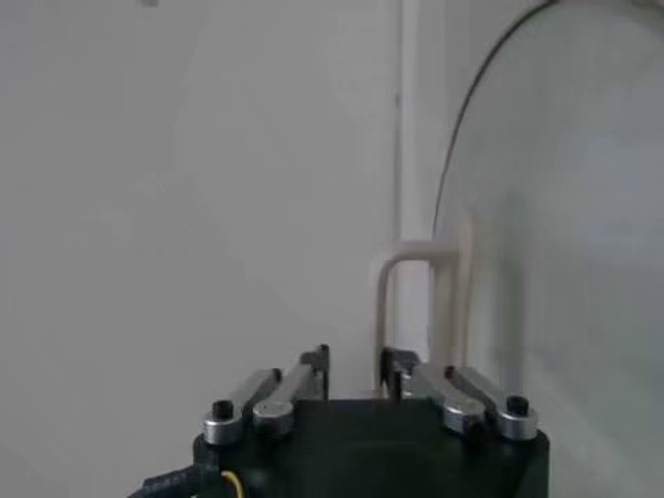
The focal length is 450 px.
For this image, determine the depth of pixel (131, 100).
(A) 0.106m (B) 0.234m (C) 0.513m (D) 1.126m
C
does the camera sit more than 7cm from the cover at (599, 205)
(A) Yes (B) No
A
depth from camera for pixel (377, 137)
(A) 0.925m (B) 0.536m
B
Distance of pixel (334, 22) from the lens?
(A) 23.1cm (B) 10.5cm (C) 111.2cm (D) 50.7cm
D
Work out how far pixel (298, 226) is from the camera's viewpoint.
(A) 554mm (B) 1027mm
A
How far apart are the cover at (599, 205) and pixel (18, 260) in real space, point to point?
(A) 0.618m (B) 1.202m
A
